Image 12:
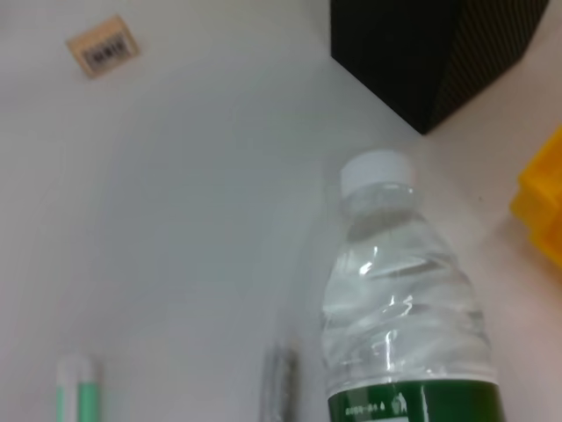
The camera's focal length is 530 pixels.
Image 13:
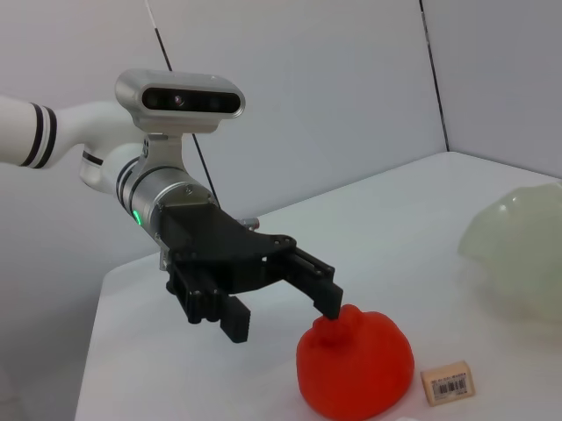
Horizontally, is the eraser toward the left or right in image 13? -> right
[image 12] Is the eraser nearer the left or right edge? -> left
